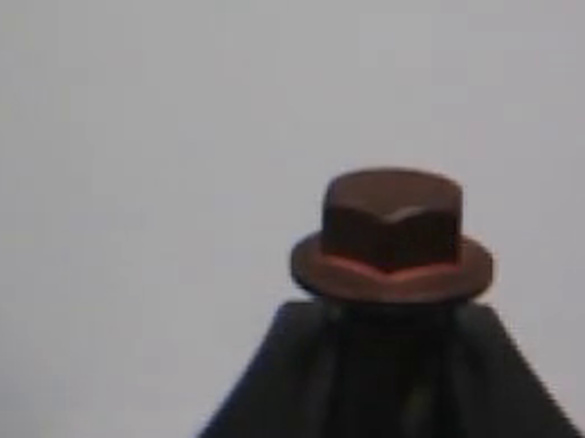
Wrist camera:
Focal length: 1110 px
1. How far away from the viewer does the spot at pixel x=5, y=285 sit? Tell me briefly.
Depth: 821 mm.
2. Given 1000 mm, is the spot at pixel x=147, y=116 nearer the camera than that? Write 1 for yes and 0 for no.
1
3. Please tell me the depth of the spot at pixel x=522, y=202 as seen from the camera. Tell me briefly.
644 mm from the camera.
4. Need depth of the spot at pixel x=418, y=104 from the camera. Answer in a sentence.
It's about 656 mm away.
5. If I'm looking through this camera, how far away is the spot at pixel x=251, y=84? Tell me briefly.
Estimated at 700 mm.
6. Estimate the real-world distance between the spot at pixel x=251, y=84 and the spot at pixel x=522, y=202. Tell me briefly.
Around 185 mm, point to point.
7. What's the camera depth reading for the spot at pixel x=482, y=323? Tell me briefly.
Roughly 111 mm from the viewpoint.
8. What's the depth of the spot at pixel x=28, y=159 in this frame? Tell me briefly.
Around 787 mm.
